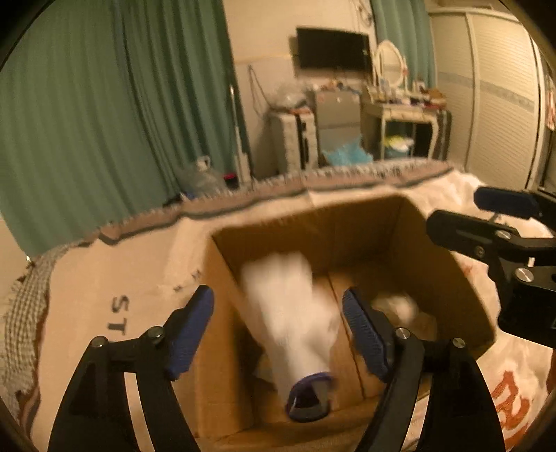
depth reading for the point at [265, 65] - 1.38m.
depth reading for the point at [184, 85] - 1.38m.
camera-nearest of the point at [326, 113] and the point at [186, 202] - The point at [186, 202].
